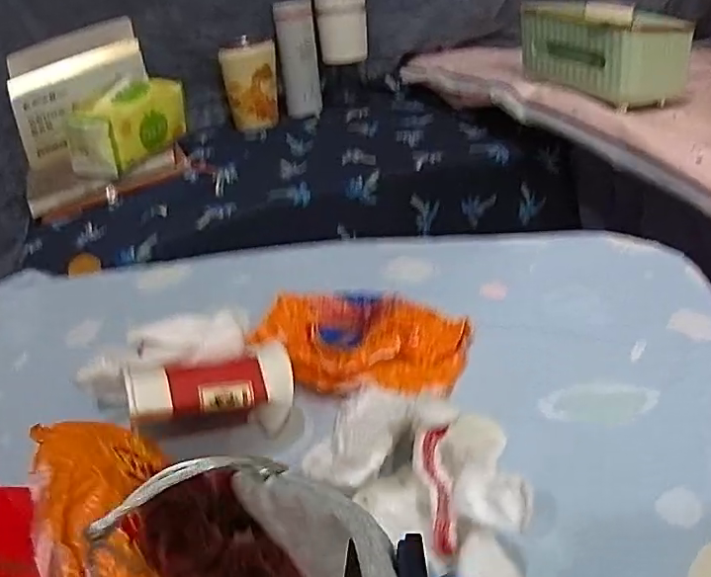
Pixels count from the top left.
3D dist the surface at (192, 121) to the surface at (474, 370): 30.5 inches.
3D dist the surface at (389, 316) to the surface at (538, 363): 3.7 inches.
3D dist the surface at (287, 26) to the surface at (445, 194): 15.9 inches.
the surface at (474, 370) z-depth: 14.1 inches.
